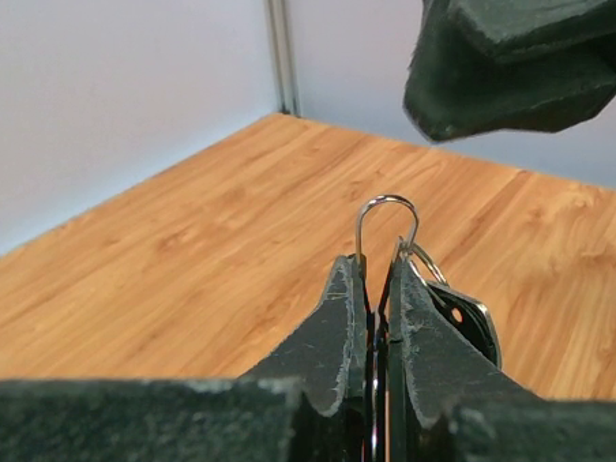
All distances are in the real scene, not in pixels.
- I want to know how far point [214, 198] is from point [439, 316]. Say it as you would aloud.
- seventy-one centimetres
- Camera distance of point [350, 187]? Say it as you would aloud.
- seventy-eight centimetres
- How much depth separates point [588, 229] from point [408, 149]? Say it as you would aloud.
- twenty-two centimetres
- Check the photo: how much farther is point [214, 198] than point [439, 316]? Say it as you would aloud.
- sixty-nine centimetres
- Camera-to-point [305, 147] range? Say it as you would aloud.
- ninety centimetres
